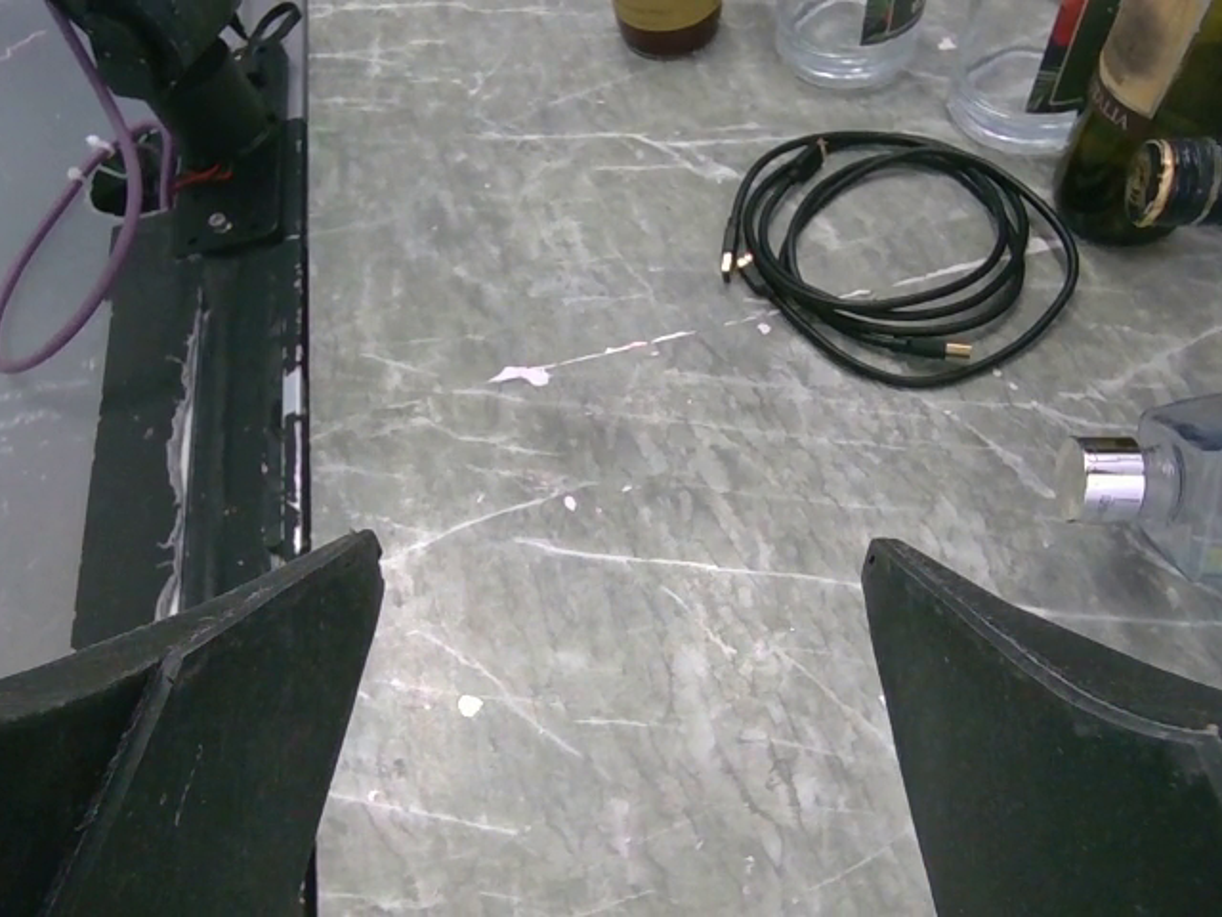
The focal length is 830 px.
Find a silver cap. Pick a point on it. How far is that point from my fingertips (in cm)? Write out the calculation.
Where the fingertips would meet: at (616, 559), depth: about 14.9 cm
Silver cap: at (1102, 459), depth: about 30.6 cm
Ahead = object depth - fingertip depth = 30.6 - 14.9 = 15.7 cm
Right of the fingertips: about 17.4 cm
Down from the fingertips: about -1.7 cm
Total distance = sqrt(ahead^2 + right^2 + down^2) = sqrt(15.7^2 + 17.4^2 + (-1.7)^2) = 23.5 cm
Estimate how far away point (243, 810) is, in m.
0.101
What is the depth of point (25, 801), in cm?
6.6
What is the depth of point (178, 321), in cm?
49.6
